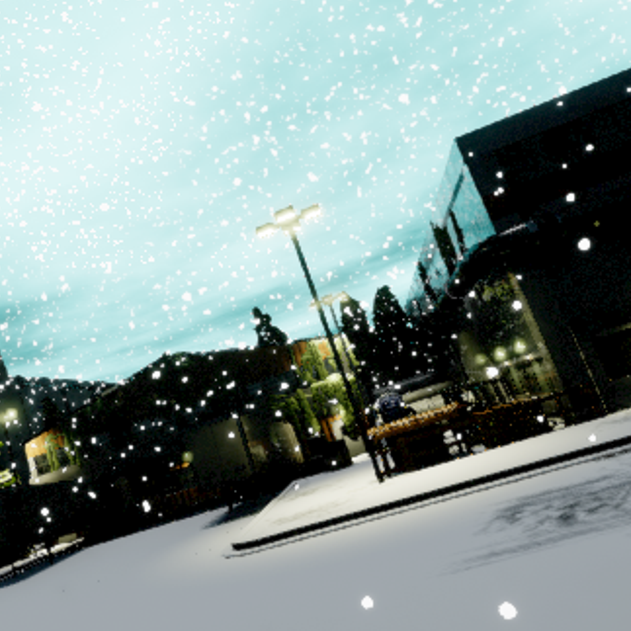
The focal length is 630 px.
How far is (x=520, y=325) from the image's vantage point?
26570mm

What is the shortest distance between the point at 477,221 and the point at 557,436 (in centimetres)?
992

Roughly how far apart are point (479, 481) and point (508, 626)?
9.61m

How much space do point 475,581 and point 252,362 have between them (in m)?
33.1

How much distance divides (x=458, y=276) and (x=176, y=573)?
1616 cm

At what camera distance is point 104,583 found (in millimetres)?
19101

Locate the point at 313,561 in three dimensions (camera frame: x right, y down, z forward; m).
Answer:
(-0.15, 5.47, 13.91)

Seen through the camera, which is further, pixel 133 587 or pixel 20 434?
pixel 20 434

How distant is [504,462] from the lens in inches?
731

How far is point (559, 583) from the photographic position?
28.7 feet

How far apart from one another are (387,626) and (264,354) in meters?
33.7

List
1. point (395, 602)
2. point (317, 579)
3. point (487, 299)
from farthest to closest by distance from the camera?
1. point (487, 299)
2. point (317, 579)
3. point (395, 602)

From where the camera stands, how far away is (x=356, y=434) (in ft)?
133

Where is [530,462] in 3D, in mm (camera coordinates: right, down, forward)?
(5226, 3780, 17137)

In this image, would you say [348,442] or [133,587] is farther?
[348,442]

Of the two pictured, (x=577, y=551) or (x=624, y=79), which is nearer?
(x=577, y=551)

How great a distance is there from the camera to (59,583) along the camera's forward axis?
22.1 m

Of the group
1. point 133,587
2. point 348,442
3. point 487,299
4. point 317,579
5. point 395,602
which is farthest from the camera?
point 348,442

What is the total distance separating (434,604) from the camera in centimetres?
913

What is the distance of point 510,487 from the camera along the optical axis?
52.9ft

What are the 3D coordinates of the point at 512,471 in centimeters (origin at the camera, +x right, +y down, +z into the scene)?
(481, 404, 1711)

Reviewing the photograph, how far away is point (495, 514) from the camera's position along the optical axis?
44.8 ft

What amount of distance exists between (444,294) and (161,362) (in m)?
20.5
